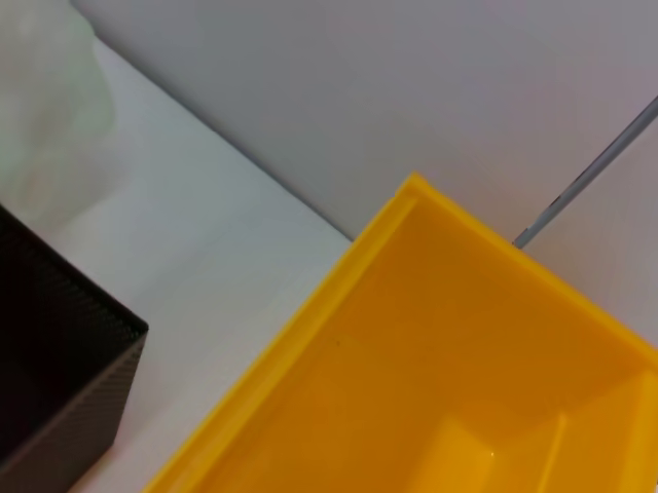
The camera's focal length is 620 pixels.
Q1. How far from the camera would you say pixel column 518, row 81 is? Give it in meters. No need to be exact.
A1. 0.29 meters.

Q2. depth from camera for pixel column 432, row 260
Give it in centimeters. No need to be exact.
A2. 30 centimeters.

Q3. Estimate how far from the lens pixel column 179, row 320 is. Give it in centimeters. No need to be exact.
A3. 32 centimeters.

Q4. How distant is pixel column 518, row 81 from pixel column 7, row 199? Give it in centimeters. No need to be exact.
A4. 26 centimeters.

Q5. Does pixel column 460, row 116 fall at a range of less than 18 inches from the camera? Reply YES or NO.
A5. YES.

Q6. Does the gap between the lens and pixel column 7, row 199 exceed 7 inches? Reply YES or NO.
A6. YES.

